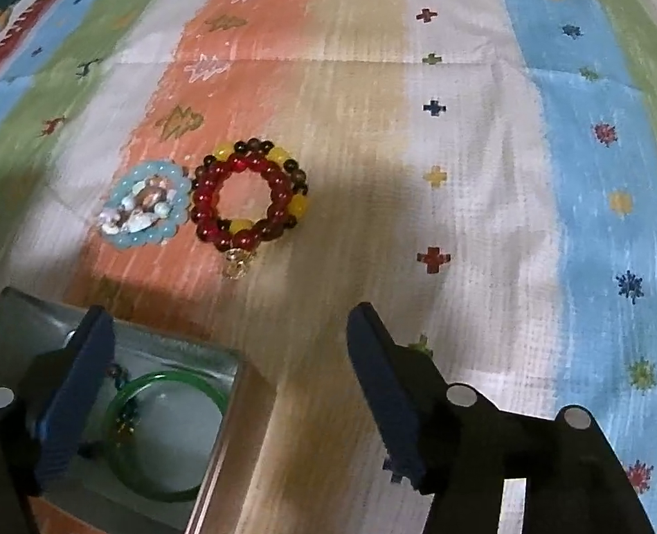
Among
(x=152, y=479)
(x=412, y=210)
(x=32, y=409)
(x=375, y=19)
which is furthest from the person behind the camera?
(x=375, y=19)

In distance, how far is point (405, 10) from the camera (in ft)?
1.097

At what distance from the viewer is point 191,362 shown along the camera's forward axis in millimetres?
200

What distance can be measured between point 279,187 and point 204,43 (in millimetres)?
187

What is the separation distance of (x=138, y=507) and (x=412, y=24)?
405 mm

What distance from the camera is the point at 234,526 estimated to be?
0.592 feet

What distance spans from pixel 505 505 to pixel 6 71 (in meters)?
0.639

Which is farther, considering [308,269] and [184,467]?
[308,269]

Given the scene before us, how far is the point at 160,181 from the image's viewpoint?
0.901ft

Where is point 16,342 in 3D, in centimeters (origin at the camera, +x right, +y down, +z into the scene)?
(-16.5, 4.7, 18.4)

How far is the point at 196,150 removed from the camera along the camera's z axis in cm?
28.7

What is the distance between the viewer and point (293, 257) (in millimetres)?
247

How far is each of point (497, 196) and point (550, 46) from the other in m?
0.174

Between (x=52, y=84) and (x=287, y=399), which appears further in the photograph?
(x=52, y=84)

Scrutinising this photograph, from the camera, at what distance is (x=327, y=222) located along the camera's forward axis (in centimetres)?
25.4

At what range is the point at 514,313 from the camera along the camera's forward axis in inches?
8.44

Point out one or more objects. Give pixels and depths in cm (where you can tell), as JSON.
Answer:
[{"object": "red bead bracelet", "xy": [249, 199]}, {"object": "silver tin box", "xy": [218, 476], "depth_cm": 14.4}, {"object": "striped cloth", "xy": [516, 171], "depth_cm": 25.2}, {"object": "green bangle", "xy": [163, 438]}, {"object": "pale blue bead bracelet", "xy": [141, 209]}]

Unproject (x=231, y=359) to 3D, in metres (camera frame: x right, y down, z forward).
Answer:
(-0.037, 0.037, 0.164)
